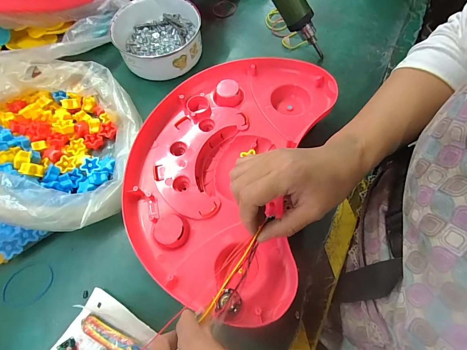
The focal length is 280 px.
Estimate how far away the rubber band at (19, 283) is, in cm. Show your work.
Edge pixels: (1, 301), (52, 269)
Actual size ≈ 7.3 cm
Apparent size = √((52 - 1)² + (301 - 269)²) = 60 px
Distance = focal length · actual size / apparent size = 280 · 7.3 / 60 = 34.1 cm
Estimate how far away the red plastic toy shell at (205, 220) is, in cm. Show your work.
Edge pixels: (235, 60), (235, 327)
Actual size ≈ 34.1 cm
Apparent size = 327 - 60 = 267 px
Distance = focal length · actual size / apparent size = 280 · 34.1 / 267 = 35.8 cm
